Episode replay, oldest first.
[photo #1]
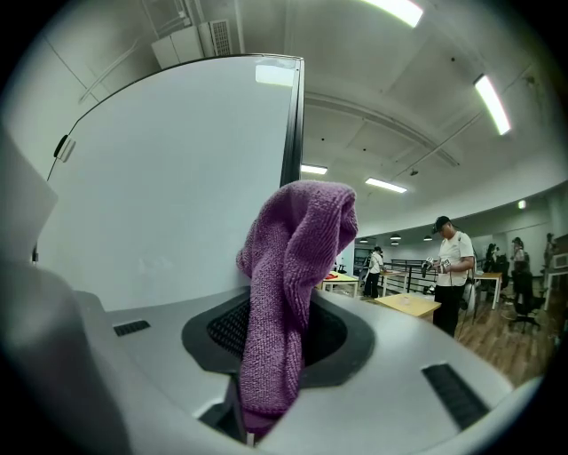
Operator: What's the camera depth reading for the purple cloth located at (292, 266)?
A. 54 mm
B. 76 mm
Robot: B
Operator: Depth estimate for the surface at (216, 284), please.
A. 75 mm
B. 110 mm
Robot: B
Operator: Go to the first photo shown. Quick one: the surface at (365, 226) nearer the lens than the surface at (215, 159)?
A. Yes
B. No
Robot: B
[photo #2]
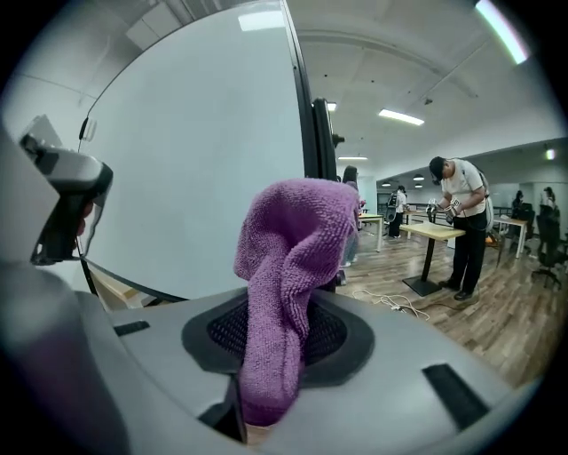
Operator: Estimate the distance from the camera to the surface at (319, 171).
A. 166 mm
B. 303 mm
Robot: A
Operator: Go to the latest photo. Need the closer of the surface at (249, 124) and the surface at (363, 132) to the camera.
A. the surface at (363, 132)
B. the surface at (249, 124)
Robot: B
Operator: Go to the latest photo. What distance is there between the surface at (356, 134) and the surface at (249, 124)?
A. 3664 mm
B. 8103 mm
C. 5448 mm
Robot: C
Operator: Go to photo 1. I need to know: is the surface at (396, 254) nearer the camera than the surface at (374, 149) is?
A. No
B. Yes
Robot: A
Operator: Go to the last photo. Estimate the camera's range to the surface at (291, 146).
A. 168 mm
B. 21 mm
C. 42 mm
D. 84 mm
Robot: A
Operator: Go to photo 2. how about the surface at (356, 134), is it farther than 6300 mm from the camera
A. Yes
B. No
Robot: B
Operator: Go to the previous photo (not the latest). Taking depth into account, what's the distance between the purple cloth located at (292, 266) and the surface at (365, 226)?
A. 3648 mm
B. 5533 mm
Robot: B
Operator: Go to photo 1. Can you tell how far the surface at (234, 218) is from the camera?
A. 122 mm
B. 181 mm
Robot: A
